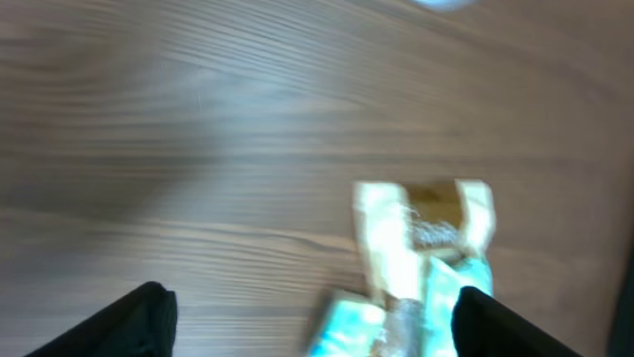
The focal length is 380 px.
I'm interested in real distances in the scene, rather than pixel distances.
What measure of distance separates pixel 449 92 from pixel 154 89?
0.269 meters

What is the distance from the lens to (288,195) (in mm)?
325

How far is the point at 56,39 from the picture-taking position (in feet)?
0.788

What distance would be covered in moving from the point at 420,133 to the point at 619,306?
441 mm

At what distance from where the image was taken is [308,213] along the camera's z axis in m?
0.336

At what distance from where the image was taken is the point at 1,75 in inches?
9.17

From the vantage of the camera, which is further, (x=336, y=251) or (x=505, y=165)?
(x=505, y=165)

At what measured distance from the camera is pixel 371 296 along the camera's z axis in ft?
1.229

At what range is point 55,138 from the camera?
9.89 inches

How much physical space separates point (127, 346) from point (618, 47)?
0.578 metres

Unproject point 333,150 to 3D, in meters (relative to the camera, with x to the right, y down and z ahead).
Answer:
(0.014, -0.025, 0.333)

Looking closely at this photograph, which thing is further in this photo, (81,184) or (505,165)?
(505,165)

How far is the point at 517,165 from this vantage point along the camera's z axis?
42.3 cm

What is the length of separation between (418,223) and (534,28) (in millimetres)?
245

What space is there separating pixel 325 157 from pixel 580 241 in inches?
15.27

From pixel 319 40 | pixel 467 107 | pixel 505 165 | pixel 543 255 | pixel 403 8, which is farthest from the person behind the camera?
pixel 543 255

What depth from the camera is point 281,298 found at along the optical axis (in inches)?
13.50

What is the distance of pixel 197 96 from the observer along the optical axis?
281 mm

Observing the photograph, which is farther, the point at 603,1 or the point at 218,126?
the point at 603,1

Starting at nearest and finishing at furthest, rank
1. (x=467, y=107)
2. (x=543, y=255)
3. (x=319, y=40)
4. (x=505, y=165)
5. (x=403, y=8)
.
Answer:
1. (x=319, y=40)
2. (x=403, y=8)
3. (x=467, y=107)
4. (x=505, y=165)
5. (x=543, y=255)

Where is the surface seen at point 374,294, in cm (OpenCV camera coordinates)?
(5.6, 11.4, 37.1)

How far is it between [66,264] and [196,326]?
113 millimetres

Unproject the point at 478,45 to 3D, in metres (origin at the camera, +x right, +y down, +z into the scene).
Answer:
(0.160, -0.132, 0.371)
